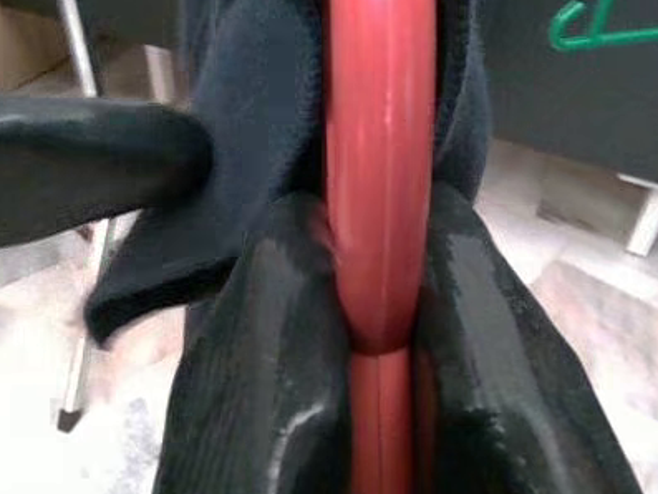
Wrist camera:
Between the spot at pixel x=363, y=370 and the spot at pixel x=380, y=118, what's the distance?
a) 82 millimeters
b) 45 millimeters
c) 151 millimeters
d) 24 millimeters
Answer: d
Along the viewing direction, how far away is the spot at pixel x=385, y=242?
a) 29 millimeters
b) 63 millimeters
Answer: b
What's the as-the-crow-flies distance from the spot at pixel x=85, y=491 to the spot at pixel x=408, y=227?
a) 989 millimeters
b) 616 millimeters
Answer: a
